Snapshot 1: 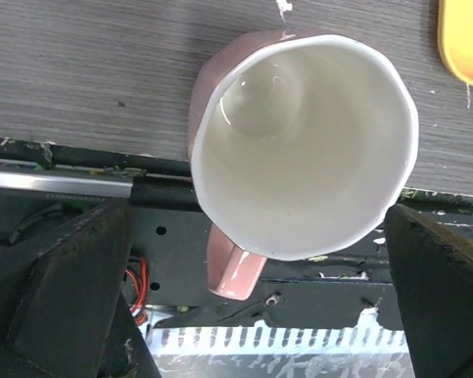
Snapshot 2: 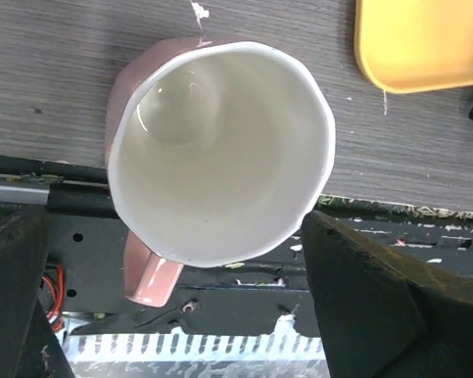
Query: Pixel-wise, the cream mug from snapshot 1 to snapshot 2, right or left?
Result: left
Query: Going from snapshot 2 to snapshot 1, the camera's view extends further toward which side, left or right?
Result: left
